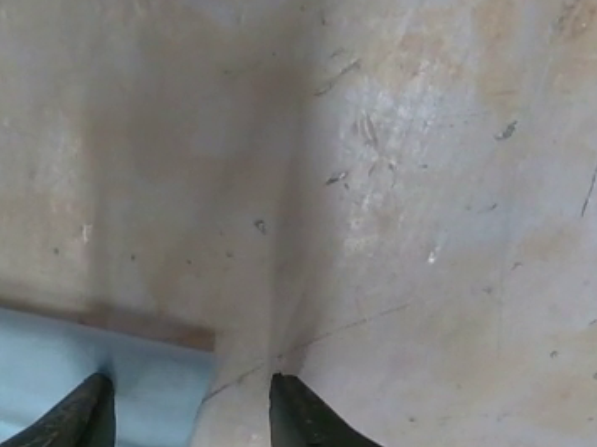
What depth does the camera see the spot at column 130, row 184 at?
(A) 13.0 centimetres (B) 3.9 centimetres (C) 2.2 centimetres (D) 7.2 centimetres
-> A
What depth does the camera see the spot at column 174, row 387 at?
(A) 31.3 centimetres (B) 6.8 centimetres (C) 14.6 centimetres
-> C
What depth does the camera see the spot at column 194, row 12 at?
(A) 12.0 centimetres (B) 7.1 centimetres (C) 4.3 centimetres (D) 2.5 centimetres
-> A
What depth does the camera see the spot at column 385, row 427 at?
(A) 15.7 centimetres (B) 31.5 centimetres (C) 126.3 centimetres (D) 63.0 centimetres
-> A
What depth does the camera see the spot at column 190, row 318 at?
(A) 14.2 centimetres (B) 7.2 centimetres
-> A
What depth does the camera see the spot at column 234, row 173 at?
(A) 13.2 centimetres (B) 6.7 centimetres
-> A
